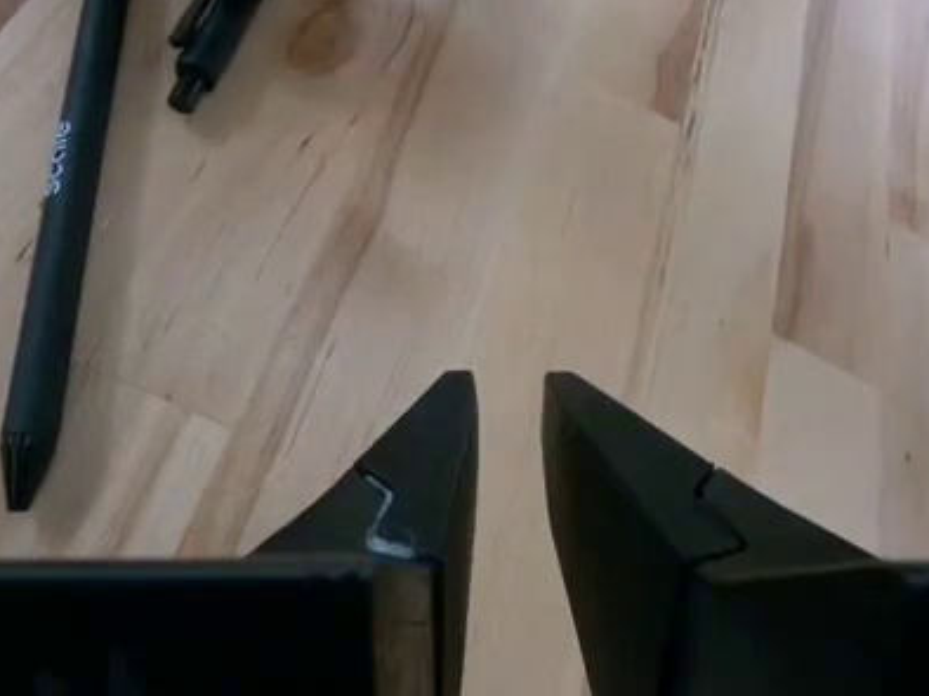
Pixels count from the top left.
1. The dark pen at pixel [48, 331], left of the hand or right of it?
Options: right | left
left
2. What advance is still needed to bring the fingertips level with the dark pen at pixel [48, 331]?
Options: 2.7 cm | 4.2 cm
4.2 cm
